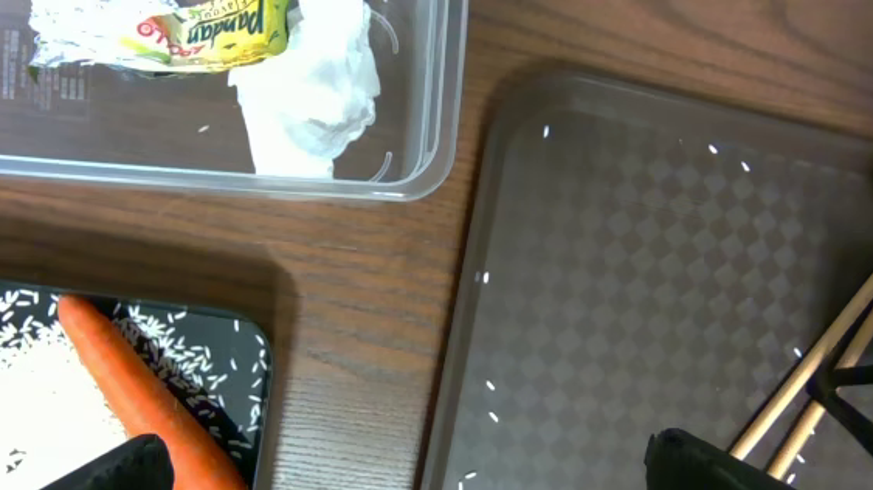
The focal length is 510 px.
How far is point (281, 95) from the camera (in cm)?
24.7
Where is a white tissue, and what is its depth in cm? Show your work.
Position in the image: (307, 92)
Edges: (238, 89), (379, 89)
Span in pixels = 379 - 238 = 141 px
Physical span ≈ 7.1 cm
Depth = focal length · physical span / span in pixels = 510 · 7.1 / 141 = 25.7 cm
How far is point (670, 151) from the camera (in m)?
0.288
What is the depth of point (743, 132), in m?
0.292
